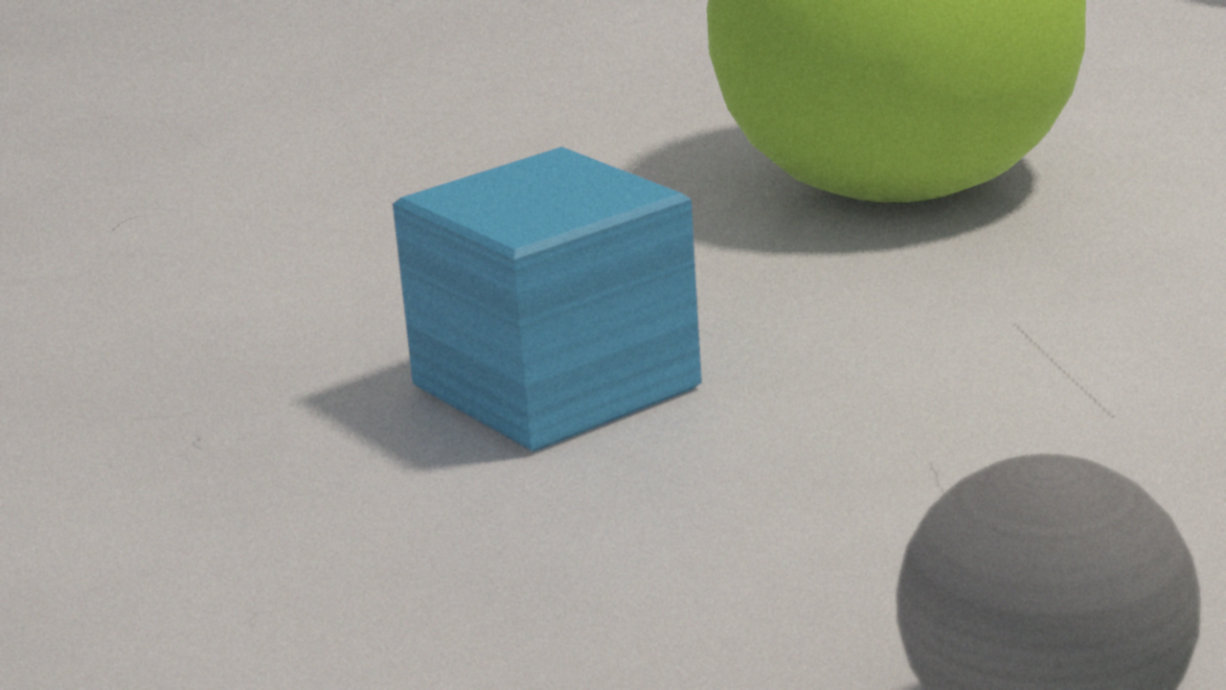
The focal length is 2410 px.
The block at pixel 549,294 and the ball at pixel 1048,583 sit about 14 centimeters from each other.
The range from the camera to the ball at pixel 1048,583 is 32 centimeters.
The block at pixel 549,294 lies at roughly 43 centimeters from the camera.
